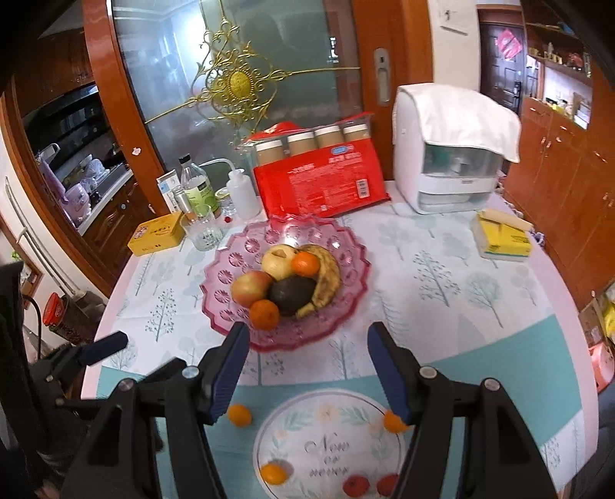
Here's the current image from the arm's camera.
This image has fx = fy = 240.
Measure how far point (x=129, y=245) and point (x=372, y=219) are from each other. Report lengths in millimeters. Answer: 677 millimetres
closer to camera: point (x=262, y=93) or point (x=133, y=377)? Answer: point (x=133, y=377)
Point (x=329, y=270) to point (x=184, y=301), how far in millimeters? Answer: 308 millimetres
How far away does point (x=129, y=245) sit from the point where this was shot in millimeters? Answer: 547 millimetres
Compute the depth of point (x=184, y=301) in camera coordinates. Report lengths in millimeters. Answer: 439 millimetres
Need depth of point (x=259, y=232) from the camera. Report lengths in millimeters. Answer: 461 millimetres
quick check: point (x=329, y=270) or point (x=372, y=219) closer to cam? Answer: point (x=329, y=270)
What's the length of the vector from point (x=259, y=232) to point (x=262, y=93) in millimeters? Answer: 361 millimetres
